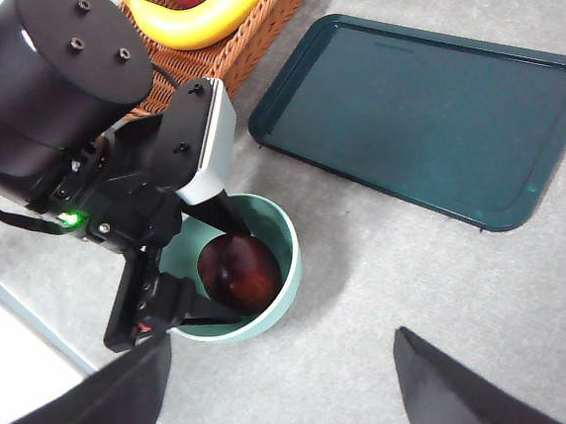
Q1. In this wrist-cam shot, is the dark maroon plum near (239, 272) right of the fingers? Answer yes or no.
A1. No.

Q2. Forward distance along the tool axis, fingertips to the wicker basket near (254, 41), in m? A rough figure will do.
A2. 0.39 m.

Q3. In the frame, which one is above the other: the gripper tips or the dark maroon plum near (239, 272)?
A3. The dark maroon plum near (239, 272).

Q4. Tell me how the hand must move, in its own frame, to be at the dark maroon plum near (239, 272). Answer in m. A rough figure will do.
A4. 0.03 m left, 0.06 m down and 0.18 m forward.

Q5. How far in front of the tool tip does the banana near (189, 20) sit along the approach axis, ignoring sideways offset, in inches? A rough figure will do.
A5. 16 in.

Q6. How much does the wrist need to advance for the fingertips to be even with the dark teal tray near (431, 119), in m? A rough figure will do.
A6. 0.29 m.

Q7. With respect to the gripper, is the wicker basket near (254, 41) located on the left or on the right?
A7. Left.

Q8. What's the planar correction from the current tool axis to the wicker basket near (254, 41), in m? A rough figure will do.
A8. 0.03 m left and 0.09 m up.

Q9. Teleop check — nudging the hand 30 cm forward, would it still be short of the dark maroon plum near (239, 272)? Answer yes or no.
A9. No.

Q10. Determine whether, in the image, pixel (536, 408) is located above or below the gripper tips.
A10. Below.

